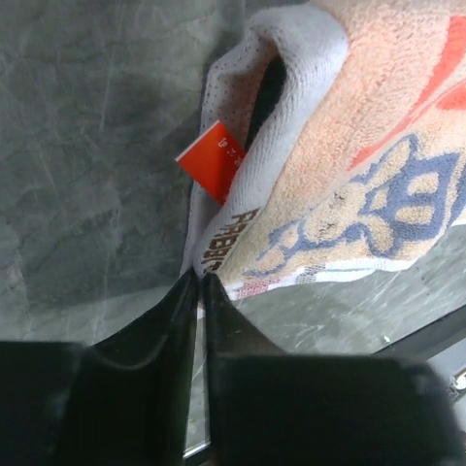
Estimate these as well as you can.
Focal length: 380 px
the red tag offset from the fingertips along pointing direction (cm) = 0.7
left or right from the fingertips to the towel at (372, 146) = right
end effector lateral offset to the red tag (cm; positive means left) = -0.6
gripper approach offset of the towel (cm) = 2.0
